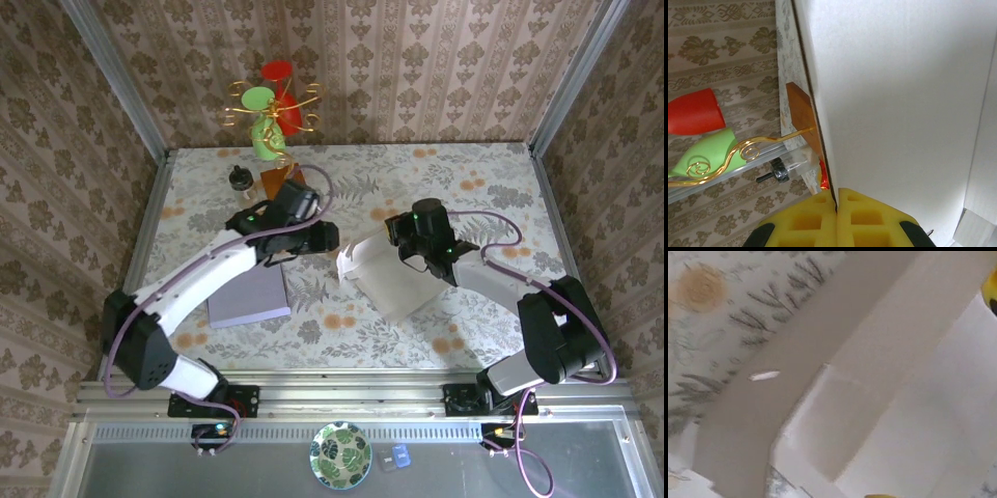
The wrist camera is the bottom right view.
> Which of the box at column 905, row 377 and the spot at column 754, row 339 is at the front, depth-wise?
the box at column 905, row 377
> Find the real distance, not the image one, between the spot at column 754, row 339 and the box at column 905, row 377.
about 14.5cm
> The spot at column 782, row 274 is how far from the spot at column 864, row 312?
about 13.7cm
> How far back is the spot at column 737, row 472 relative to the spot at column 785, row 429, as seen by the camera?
about 3.2cm
